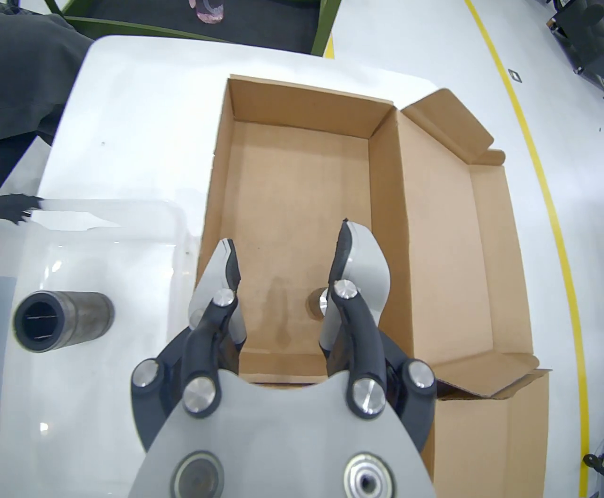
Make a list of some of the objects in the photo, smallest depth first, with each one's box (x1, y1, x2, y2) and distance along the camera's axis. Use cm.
small silver metal part: [182, 376, 216, 414], 5.6 cm
small silver metal part: [352, 378, 386, 415], 5.6 cm
small silver metal part: [132, 359, 159, 388], 6.8 cm
small silver metal part: [409, 360, 435, 389], 6.9 cm
small silver metal part: [334, 279, 358, 299], 8.8 cm
open cardboard box: [198, 76, 548, 498], 31.5 cm

